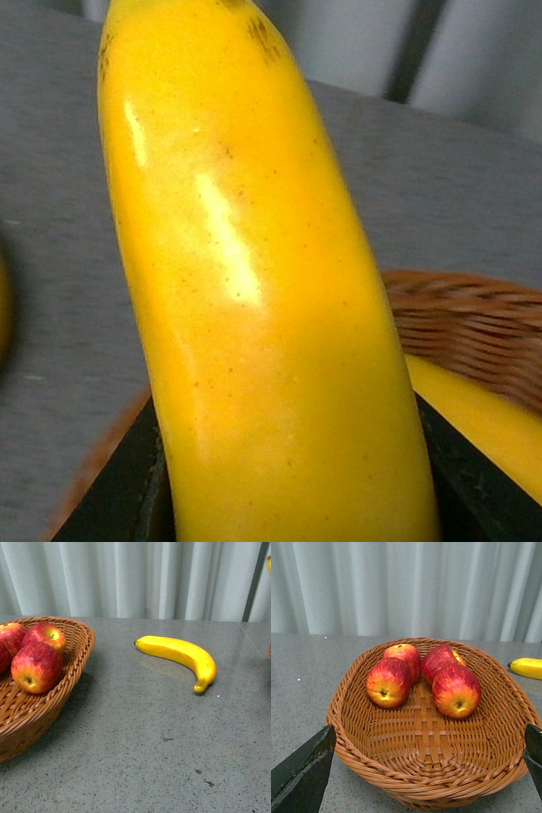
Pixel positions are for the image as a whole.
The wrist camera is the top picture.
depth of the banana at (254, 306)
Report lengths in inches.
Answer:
It's about 2.8 in away.
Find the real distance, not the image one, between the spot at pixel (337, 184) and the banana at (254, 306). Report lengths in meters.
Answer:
0.023 m or so.
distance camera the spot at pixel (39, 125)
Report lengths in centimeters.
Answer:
36.0 cm from the camera.
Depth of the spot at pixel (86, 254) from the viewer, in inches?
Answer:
Looks like 11.9 in.
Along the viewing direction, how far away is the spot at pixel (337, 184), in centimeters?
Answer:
It's about 8.3 cm away.
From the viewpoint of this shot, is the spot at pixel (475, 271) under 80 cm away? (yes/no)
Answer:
yes
